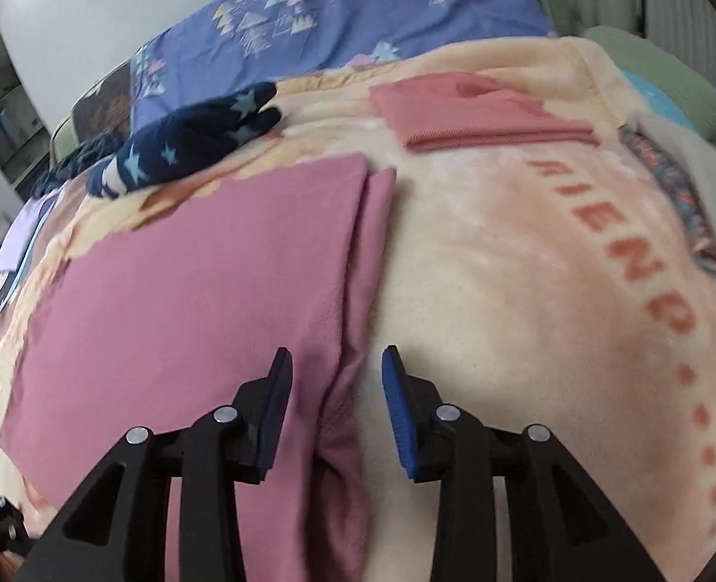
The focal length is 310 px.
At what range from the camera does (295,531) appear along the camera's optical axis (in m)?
0.09

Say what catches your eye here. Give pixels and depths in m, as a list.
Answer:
- pink garment (203, 282): 0.179 m
- folded salmon garment (475, 112): 0.249 m
- navy star-patterned garment (193, 147): 0.279 m
- blue patterned sheet (344, 16): 0.643 m
- cream blanket (520, 277): 0.129 m

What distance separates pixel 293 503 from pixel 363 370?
0.206ft

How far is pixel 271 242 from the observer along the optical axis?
7.10 inches

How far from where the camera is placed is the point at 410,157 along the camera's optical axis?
0.21 metres

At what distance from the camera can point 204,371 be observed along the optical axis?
0.458ft

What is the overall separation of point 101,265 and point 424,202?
0.33 m

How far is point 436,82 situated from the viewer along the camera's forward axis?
352 millimetres

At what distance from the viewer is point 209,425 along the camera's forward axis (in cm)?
7.0

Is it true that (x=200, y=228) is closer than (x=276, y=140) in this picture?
Yes

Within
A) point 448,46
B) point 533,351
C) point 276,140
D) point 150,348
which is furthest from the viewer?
point 448,46

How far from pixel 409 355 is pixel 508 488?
0.07 metres

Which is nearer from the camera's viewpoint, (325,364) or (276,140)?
(325,364)

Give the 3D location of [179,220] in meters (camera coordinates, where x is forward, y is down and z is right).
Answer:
(0.242, -0.063, -0.163)

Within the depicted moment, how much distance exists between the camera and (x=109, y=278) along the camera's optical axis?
0.738ft

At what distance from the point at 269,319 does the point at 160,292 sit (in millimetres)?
106

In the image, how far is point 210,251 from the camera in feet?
0.64

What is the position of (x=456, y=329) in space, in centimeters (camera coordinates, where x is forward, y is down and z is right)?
(12.6, 1.6, 4.2)
